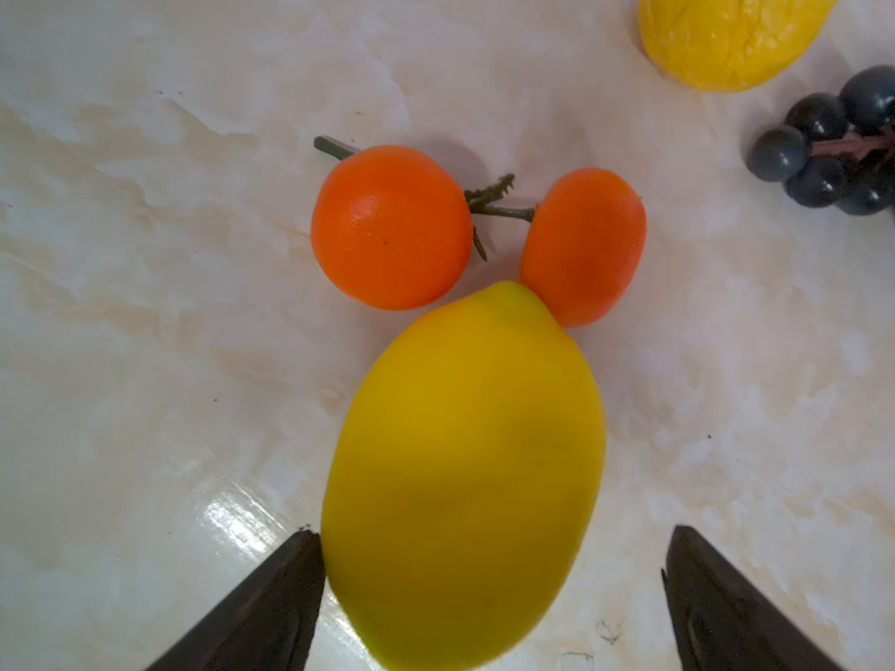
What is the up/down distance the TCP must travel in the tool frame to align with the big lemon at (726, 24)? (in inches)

4.2 up

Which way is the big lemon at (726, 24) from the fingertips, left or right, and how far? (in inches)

2.7 right

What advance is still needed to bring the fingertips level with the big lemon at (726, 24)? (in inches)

3.2

